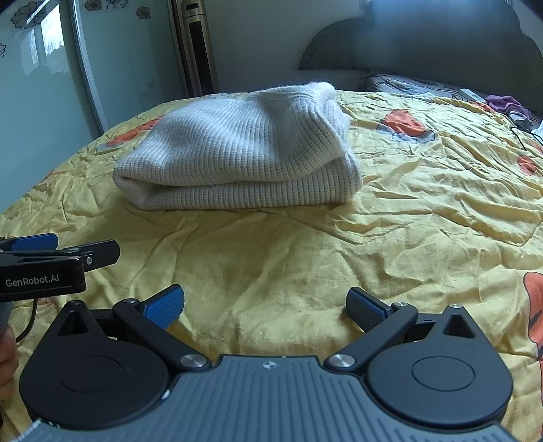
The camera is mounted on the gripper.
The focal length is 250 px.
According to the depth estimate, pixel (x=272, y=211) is 225 mm from the camera.
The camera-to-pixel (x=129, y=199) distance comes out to 247 mm.
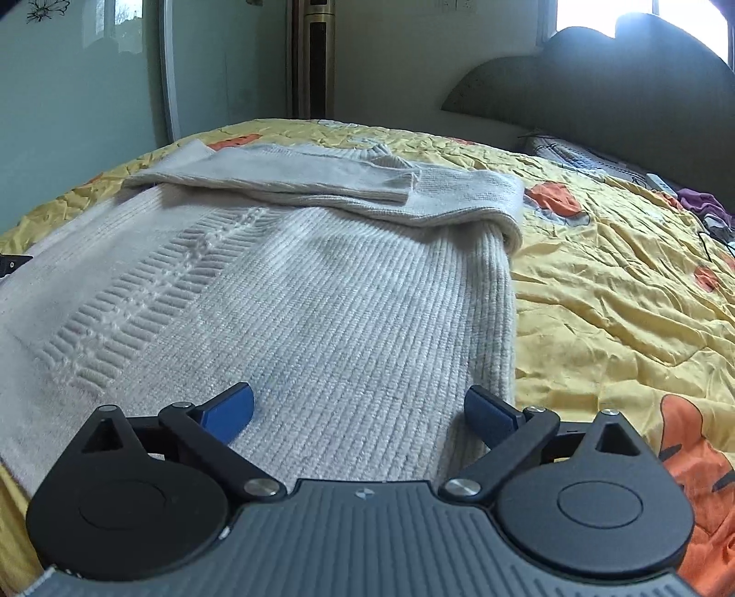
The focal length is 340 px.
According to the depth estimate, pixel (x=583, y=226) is 334 mm from the camera.
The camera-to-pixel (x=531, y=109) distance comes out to 1151 mm.
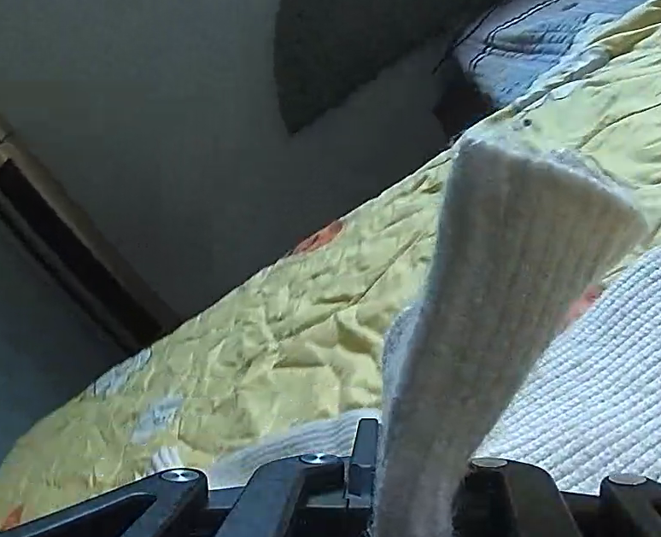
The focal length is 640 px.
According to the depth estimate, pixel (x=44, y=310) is 1520 mm from the camera.
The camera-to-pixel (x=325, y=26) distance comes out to 1294 mm.
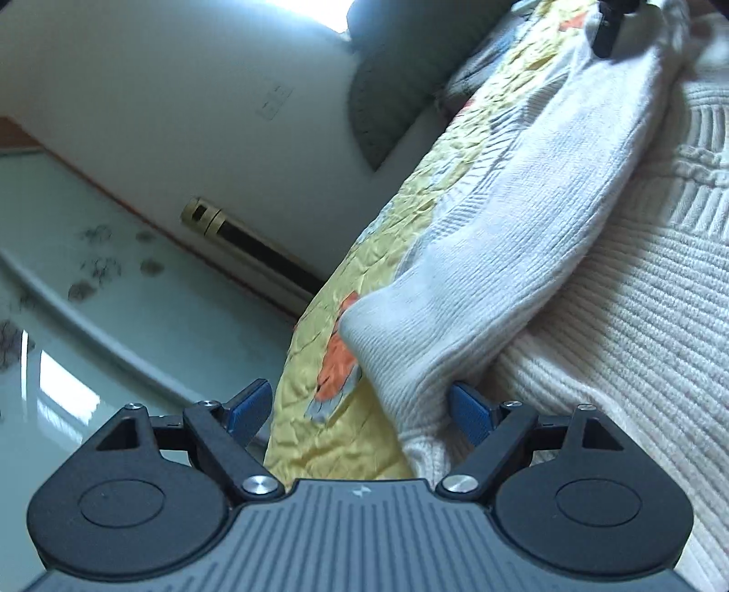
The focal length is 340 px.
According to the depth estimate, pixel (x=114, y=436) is 70 mm from the camera.
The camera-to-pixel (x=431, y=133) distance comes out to 1306 mm.
